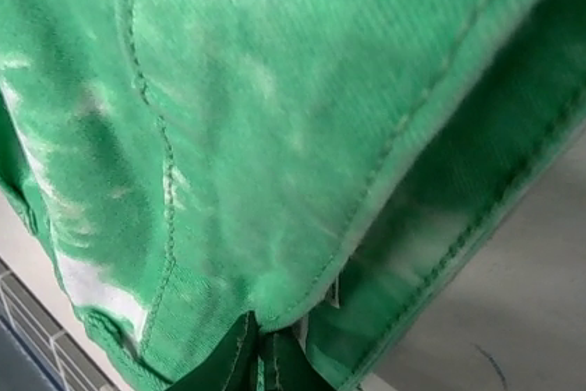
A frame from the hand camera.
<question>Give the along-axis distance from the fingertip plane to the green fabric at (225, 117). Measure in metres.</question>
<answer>0.007 m.</answer>
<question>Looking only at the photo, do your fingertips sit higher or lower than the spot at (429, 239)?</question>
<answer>Lower.</answer>
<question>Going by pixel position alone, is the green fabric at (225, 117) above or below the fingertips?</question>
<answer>Above.</answer>
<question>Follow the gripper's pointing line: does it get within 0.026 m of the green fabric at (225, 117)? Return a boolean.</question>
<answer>False</answer>
